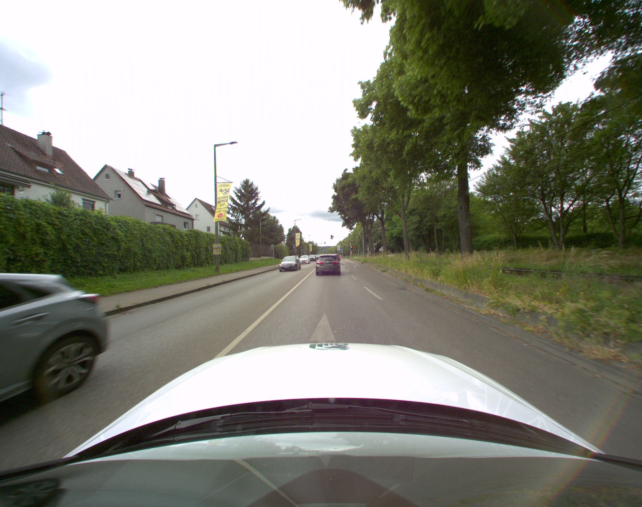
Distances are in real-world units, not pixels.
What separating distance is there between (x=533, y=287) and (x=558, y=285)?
60 centimetres

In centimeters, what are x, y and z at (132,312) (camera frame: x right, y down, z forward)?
(-300, 93, 374)

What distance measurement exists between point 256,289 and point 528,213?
2674 cm

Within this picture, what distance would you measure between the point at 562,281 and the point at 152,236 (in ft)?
63.9

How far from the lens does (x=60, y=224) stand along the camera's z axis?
394 inches

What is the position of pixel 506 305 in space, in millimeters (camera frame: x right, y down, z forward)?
(3830, 1117, 5081)

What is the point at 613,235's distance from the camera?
18467 mm

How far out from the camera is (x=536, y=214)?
77.6 feet

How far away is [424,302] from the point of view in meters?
7.20

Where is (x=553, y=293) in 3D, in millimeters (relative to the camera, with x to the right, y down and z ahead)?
(5118, 921, 5385)

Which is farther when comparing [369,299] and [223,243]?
[223,243]

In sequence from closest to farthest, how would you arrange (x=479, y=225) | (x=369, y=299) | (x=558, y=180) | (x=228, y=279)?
(x=369, y=299), (x=228, y=279), (x=558, y=180), (x=479, y=225)

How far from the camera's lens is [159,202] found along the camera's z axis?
33.8 metres

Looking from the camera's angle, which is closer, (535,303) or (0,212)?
(535,303)

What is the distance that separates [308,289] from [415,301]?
444 centimetres

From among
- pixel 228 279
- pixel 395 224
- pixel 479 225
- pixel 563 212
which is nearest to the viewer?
pixel 228 279

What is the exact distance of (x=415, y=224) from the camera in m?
43.0

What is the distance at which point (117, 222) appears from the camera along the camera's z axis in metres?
12.9

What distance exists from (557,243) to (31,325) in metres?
29.2

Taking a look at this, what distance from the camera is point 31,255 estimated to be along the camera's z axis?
29.7 feet

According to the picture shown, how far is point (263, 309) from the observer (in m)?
6.80

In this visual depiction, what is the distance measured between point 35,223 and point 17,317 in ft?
34.3

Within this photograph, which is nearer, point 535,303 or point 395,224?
point 535,303
